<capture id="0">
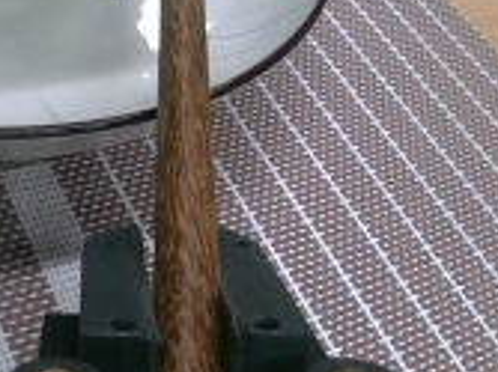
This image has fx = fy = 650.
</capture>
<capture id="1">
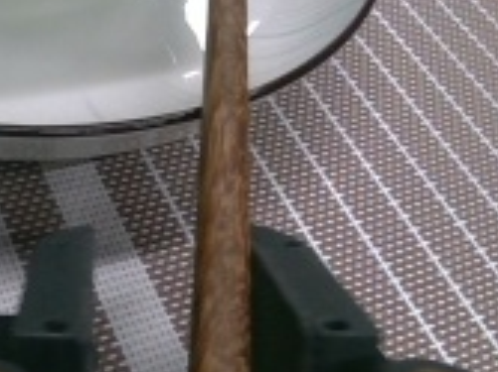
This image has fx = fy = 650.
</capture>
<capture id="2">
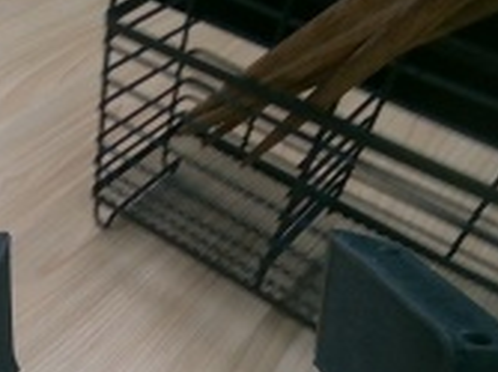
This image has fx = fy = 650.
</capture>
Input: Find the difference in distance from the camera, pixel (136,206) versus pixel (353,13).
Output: 18.8 cm.
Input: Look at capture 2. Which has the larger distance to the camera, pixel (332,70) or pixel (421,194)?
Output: My answer is pixel (421,194).
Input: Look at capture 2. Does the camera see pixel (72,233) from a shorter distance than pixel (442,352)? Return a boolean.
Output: false
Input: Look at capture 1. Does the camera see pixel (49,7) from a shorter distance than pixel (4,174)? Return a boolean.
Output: false
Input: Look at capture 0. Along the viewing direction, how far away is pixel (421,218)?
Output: It's about 16.7 cm away.
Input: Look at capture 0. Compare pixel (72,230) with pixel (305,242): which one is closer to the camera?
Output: Closer: pixel (72,230)
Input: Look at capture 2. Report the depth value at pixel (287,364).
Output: 30.1 cm from the camera.
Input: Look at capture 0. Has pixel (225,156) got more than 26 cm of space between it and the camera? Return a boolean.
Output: false
